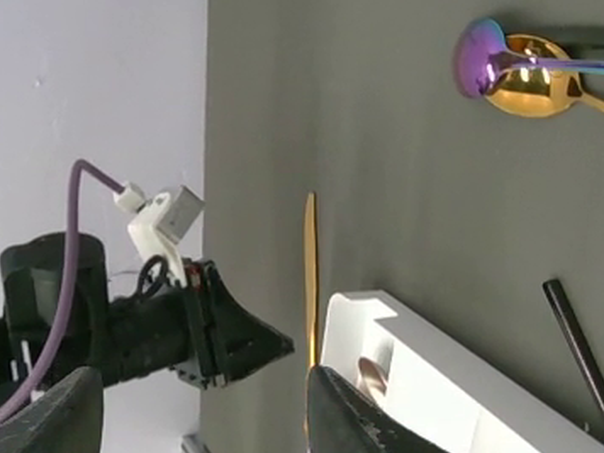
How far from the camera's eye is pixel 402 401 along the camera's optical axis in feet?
1.457

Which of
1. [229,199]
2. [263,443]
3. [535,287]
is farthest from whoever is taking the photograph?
[229,199]

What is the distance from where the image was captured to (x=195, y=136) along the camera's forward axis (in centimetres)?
89.9

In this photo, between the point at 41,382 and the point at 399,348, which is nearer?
the point at 41,382

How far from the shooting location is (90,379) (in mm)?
131

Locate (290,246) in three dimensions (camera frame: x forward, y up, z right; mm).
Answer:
(639, -20, -12)

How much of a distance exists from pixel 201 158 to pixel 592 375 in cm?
65.3

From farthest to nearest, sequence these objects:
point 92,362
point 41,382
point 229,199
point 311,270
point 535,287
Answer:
point 229,199
point 311,270
point 92,362
point 41,382
point 535,287

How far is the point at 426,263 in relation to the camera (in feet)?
1.508

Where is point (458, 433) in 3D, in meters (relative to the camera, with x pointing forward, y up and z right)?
(0.408, -0.126, 0.095)

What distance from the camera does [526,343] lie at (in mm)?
383

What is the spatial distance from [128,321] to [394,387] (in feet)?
0.637

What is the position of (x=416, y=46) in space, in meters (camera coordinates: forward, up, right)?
(0.466, 0.118, 0.074)

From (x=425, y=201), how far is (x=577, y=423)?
0.171 meters

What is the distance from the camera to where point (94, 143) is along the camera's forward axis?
2.746ft

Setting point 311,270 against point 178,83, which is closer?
point 311,270

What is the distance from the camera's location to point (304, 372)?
621mm

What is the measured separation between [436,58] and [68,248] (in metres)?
0.268

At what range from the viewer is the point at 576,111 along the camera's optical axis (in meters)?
0.356

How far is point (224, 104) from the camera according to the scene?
77.4cm

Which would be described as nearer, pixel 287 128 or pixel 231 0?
pixel 287 128

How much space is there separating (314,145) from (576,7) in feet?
0.883

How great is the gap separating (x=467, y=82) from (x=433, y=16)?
7.0 centimetres
